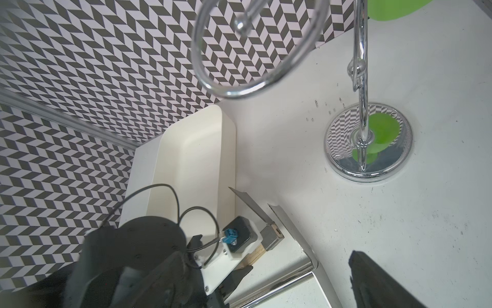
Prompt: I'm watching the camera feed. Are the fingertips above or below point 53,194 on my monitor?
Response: Below

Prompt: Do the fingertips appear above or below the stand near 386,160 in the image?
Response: Below

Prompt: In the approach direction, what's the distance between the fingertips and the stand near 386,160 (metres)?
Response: About 0.189 m

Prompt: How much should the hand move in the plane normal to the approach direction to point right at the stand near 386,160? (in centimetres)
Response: Right: 21.3 cm and down: 4.1 cm

